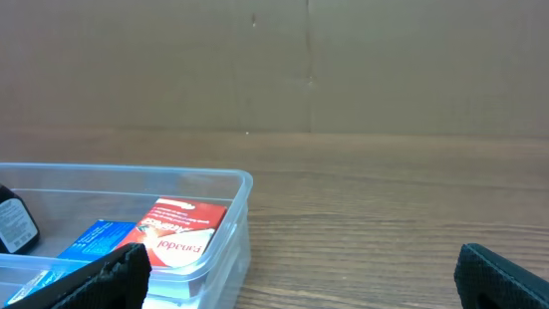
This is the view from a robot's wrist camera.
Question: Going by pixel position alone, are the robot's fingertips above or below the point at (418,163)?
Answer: Below.

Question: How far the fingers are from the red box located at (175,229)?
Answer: Approximately 22.5 cm.

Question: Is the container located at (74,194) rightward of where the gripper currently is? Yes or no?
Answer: No.

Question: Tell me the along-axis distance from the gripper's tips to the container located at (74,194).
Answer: Approximately 24.3 cm.

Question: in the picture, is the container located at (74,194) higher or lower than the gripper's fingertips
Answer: Higher.

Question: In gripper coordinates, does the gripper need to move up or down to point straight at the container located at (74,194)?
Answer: Down.

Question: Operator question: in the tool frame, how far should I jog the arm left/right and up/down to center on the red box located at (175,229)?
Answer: Left: 11.0 cm, down: 11.9 cm.

